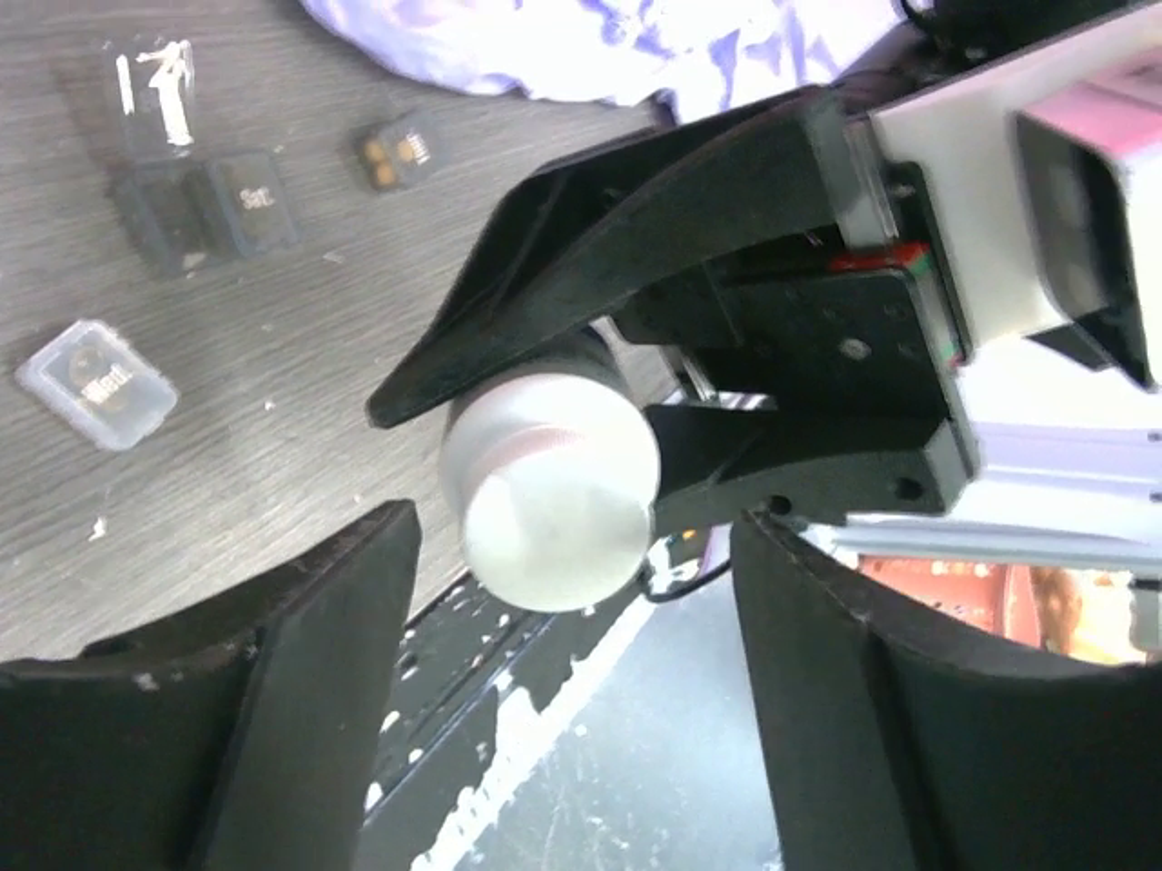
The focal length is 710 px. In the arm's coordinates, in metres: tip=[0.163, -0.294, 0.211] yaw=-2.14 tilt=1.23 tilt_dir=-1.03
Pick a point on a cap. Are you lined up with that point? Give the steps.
Cap: pixel (551, 461)
Spot straight below the gripper: (570, 519)
Error right in the image ≈ -0.014 m
Error up in the image ≈ 0.011 m
Image right, in the arm's axes = (cos(yaw), sin(yaw)) = (cos(-2.14), sin(-2.14)) = (-0.539, -0.842)
Image up, in the arm's axes = (-sin(yaw), cos(yaw)) = (0.842, -0.539)
Move = error right × image right + error up × image up = -0.014 × (-0.539, -0.842) + 0.011 × (0.842, -0.539) = (0.017, 0.006) m
New position = tip + move = (0.163, -0.294) + (0.017, 0.006) = (0.180, -0.288) m
Length of the move = √(0.017² + 0.006²) = 0.018 m
Lined up (within 0.02 m)? 0.018 < 0.02, so yes
